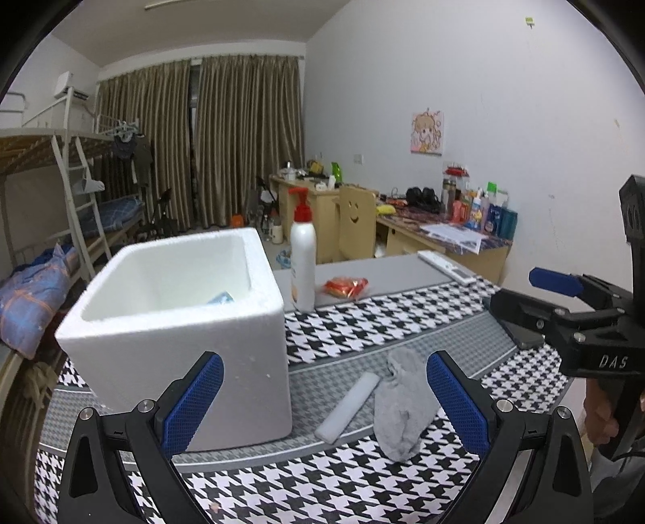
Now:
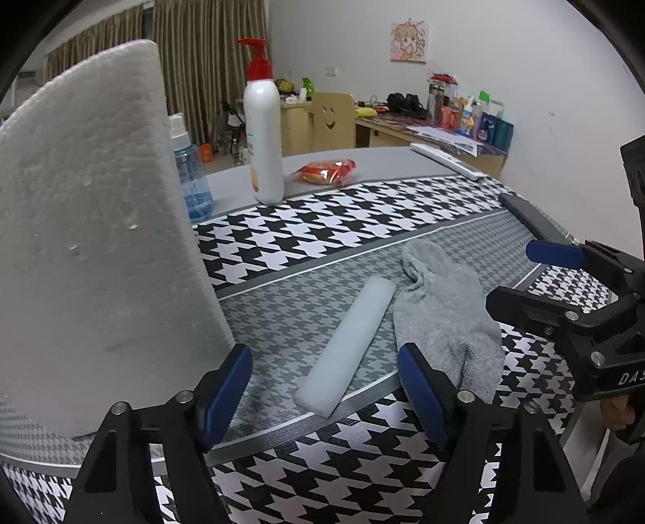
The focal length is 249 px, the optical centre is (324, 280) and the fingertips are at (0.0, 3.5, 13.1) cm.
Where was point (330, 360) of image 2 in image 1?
[335, 415]
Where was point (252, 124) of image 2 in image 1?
[296, 257]
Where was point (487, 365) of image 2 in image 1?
[417, 422]
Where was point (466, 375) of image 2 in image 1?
[406, 426]
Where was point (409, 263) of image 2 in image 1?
[391, 364]
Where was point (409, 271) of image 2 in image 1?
[390, 368]
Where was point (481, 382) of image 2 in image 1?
[412, 430]
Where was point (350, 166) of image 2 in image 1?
[364, 284]
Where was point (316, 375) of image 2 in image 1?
[327, 422]
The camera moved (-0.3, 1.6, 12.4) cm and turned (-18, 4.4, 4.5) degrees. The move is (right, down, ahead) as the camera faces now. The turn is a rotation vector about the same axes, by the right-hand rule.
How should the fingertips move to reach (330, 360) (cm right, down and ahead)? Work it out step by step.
Match in image 1: (335, 415)
Lens distortion: too large to triangulate
Estimated depth ~ 12.8 cm
Right of the camera ~ 0.3 cm
Down from the camera ~ 4.3 cm
From the fingertips = (right, down, depth) - fingertips = (0.3, 4.3, 12.8) - (0.0, 3.5, 13.1) = (0.3, 0.8, -0.3) cm
Is that point where the fingertips would close? yes
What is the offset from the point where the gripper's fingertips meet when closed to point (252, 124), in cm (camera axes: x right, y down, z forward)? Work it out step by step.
Match in image 1: (296, 257)
Lens distortion: too large to triangulate
Estimated depth ~ 20.0 cm
Right of the camera ~ -7.0 cm
Down from the camera ~ -15.2 cm
From the fingertips = (right, down, depth) - fingertips = (-7.0, -15.2, 20.0) - (0.0, 3.5, 13.1) = (-7.0, -18.7, 6.9) cm
Is that point where the fingertips would close? no
